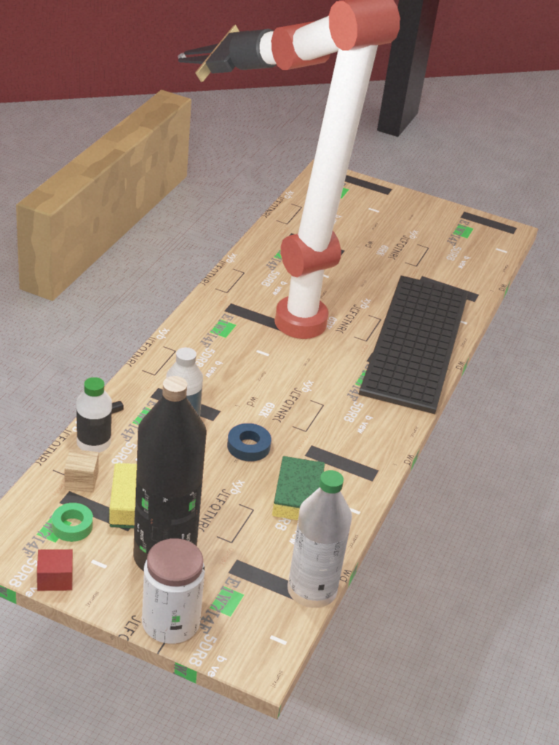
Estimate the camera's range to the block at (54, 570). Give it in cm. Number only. 161
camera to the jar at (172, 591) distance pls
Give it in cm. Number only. 151
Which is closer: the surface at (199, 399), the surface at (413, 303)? surface at (199, 399)
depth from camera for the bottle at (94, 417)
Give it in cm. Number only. 180
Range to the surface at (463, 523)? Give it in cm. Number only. 269
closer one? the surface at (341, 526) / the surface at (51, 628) surface at (341, 526)
